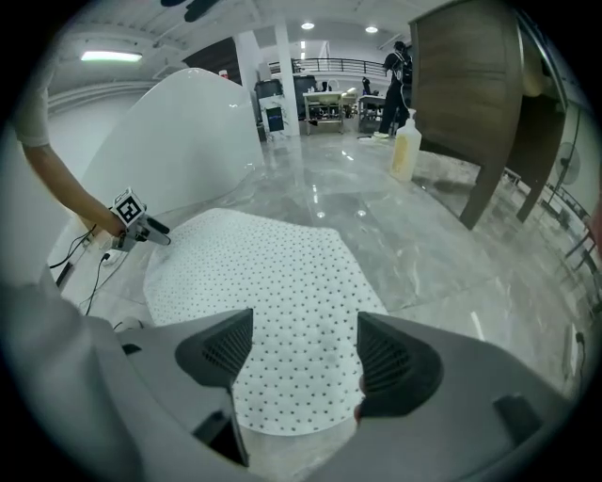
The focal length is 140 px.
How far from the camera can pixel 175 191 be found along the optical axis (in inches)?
21.02

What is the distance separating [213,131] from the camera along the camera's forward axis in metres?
0.436

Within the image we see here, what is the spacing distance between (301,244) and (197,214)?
0.501 meters

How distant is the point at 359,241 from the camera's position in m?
0.312

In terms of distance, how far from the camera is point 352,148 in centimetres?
111.7

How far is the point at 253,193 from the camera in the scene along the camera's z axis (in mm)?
563

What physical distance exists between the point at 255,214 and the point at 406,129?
67.6cm

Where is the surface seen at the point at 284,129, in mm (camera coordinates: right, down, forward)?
(-363, -2081, 2210)

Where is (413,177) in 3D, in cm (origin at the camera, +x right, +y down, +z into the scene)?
(55.7, -32.8, 58.0)

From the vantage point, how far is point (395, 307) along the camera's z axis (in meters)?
0.199

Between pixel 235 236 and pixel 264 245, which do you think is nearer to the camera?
pixel 264 245

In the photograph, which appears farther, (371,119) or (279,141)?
(371,119)

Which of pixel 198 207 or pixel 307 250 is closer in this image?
pixel 307 250

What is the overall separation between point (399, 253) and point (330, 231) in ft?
0.538

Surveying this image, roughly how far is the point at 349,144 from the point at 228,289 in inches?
65.48

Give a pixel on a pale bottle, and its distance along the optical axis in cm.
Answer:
(407, 143), 42.4 cm

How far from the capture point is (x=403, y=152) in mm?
460

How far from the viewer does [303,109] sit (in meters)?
2.442

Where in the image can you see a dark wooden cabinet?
(467,84)
